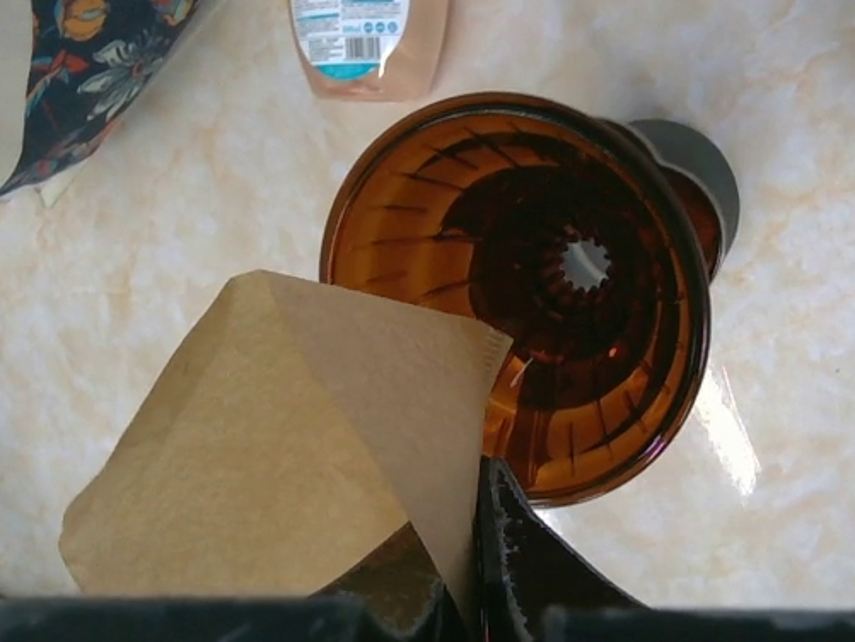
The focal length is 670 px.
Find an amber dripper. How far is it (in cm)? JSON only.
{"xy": [509, 212], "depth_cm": 20.6}
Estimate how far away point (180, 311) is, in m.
0.509
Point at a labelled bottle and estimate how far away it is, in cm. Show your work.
Position in the image: (369, 19)
Opposite edges: (294, 30), (444, 30)
Size in pixels = 444 - 294 = 150 px
Actual size ≈ 7.7 cm
Depth = focal length * actual size / size in pixels = 670 * 7.7 / 150 = 34.4 cm
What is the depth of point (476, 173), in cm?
18.3
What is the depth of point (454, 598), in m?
0.075
